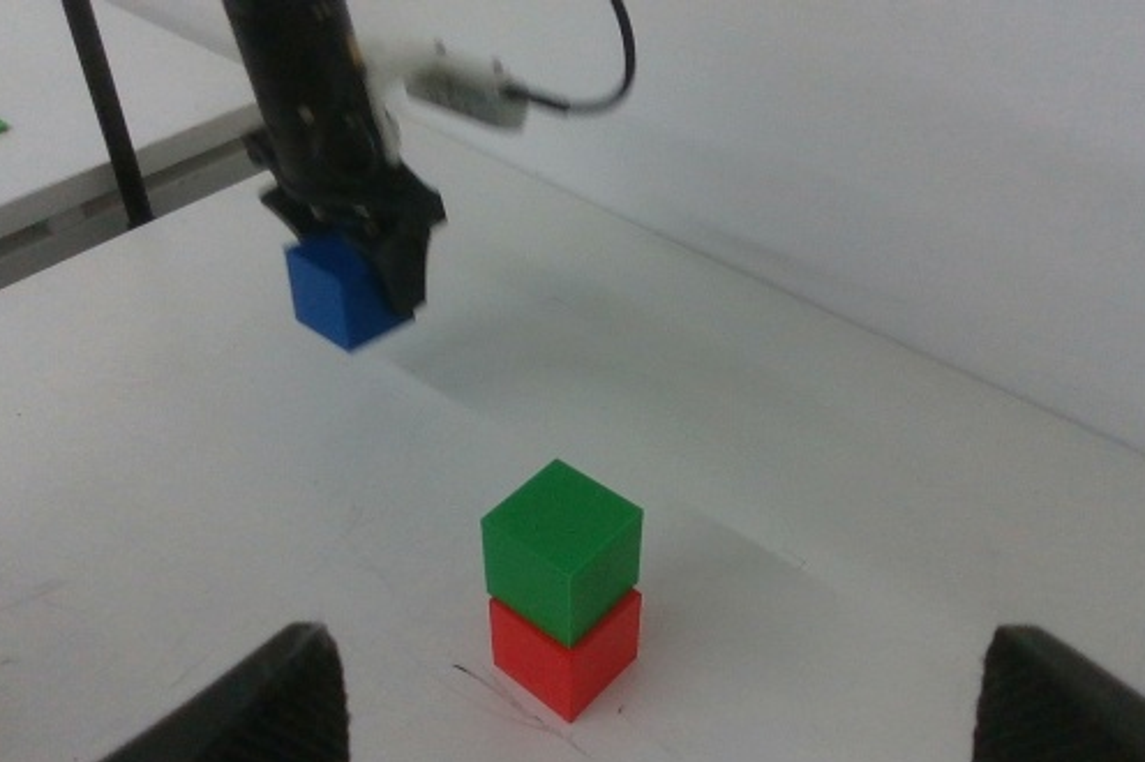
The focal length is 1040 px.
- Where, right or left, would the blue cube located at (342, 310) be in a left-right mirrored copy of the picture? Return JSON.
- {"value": "right"}
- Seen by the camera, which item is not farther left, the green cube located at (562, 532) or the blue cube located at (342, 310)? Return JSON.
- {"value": "the green cube"}
